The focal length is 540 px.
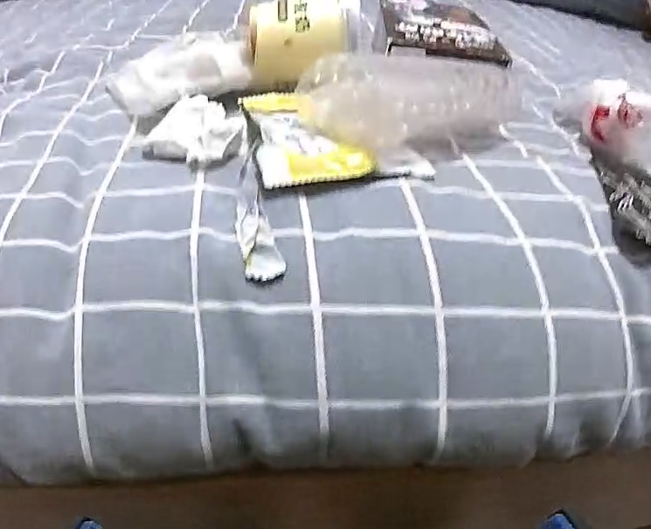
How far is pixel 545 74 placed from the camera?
482 millimetres

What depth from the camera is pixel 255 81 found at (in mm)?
343

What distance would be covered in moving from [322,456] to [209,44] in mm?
269

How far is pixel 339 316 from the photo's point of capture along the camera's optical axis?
0.678 feet

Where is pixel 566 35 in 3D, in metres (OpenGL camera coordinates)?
(0.365, 0.373, -0.726)

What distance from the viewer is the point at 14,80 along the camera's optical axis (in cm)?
39.2

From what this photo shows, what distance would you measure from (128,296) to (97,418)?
49mm

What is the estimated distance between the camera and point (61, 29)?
561mm

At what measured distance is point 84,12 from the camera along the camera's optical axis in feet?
2.098

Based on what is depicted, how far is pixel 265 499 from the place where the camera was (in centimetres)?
26.1

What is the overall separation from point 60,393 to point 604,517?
1.294ft

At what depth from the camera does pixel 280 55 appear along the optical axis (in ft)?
1.080

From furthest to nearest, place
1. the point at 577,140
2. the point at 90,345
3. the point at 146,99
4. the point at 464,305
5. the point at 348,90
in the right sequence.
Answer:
the point at 577,140 > the point at 146,99 > the point at 348,90 > the point at 464,305 > the point at 90,345

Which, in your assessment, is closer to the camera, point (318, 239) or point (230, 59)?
point (318, 239)

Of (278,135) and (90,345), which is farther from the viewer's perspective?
(278,135)

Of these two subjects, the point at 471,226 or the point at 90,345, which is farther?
the point at 471,226

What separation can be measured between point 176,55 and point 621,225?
0.292m

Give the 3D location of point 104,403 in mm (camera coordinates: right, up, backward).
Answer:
(-84, -50, -187)

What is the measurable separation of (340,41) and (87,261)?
0.206m

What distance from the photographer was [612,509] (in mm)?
340

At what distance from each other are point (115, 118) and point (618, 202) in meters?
0.310

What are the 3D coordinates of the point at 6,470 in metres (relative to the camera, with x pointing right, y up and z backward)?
(-0.138, -0.082, -0.189)

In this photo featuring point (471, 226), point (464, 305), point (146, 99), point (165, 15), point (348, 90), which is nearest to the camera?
point (464, 305)
